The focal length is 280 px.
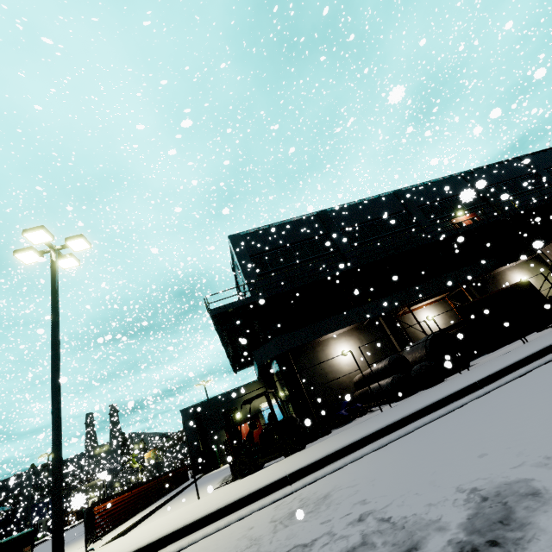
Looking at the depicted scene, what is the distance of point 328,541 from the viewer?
277 cm

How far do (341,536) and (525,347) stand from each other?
9.95 m

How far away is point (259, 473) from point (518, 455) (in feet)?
21.8

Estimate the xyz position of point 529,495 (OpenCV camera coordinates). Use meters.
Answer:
(1.93, 1.67, 2.11)

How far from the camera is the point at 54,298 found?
989cm

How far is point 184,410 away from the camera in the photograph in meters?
23.2

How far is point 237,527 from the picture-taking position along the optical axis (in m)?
4.57

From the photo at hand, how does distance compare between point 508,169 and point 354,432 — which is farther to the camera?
point 508,169

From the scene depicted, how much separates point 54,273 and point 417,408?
12643 millimetres

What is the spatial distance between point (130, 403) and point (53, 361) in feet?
13.0

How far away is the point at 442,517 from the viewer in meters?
2.31

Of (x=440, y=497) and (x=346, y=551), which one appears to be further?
(x=440, y=497)

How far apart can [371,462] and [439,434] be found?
50.3 inches

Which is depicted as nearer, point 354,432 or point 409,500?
point 409,500

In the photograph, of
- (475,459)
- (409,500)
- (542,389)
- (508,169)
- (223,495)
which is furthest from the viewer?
(508,169)

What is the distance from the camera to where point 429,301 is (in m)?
20.0

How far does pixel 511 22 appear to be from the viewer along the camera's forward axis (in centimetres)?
358

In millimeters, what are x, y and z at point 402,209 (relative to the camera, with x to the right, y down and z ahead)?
(11503, -6085, 25125)

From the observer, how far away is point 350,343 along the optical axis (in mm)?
18719

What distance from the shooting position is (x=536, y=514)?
187 cm

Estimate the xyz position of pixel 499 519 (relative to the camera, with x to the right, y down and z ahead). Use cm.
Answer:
(161, 175, 198)

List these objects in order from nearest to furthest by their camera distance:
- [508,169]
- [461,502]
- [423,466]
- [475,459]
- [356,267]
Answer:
[461,502], [475,459], [423,466], [356,267], [508,169]

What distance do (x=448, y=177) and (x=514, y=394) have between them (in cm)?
2851
